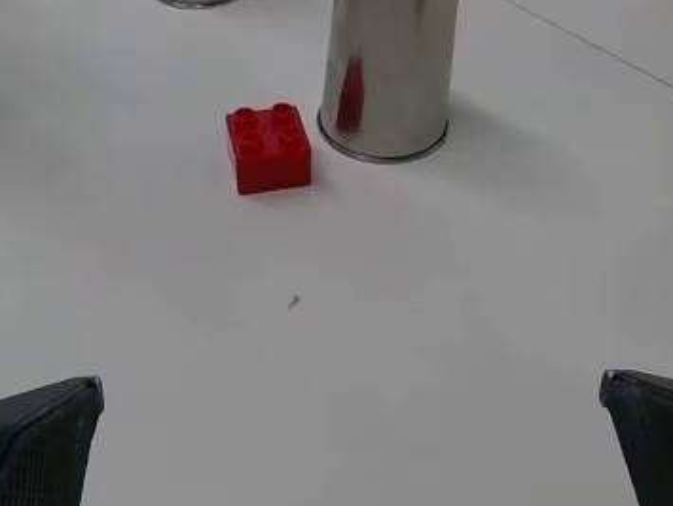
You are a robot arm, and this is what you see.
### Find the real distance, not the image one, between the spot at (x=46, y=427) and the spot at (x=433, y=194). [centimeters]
Roughly 25 centimeters.

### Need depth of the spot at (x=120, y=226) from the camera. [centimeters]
Roughly 29 centimeters.

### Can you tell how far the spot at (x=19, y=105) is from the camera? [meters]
Roughly 0.34 meters.

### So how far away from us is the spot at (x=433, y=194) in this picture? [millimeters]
Roughly 309 millimeters.

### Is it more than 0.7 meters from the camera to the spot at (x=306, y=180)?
Nope.

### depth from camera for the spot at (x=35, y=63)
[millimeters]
Roughly 364 millimeters.

